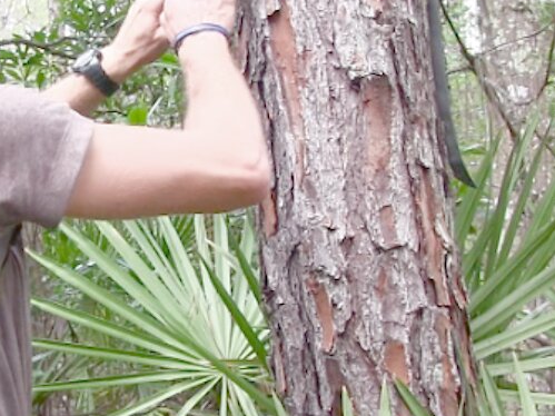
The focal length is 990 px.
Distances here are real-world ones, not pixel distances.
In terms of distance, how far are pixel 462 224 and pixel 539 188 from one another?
3524mm

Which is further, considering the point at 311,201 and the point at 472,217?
the point at 472,217

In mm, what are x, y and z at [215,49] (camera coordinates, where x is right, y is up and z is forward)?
(-97, 245, 1528)

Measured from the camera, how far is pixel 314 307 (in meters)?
1.88

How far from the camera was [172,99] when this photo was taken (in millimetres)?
4160

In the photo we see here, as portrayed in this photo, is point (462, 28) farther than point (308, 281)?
Yes

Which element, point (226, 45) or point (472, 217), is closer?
point (226, 45)

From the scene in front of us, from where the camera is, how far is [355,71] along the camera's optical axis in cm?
185

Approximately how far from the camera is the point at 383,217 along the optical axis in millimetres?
1854

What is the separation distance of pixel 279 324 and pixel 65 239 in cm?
167

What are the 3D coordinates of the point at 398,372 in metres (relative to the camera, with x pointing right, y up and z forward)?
(0.22, -0.30, 1.85)

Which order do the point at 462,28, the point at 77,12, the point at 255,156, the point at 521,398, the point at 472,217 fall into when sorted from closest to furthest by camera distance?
the point at 255,156, the point at 521,398, the point at 472,217, the point at 77,12, the point at 462,28

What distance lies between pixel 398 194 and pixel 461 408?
403 mm

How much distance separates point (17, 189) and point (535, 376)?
3.25 m

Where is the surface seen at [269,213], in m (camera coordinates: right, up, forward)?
(-0.02, -0.01, 1.95)

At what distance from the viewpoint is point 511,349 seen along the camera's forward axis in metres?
2.46

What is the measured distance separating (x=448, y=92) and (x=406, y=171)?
22 centimetres

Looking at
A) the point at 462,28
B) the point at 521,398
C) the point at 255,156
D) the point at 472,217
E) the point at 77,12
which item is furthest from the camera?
the point at 462,28

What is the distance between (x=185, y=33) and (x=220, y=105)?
0.24m

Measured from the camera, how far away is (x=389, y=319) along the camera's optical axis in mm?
1851

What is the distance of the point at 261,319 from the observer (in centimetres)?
255

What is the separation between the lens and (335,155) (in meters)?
1.86

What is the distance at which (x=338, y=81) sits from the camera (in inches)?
73.1
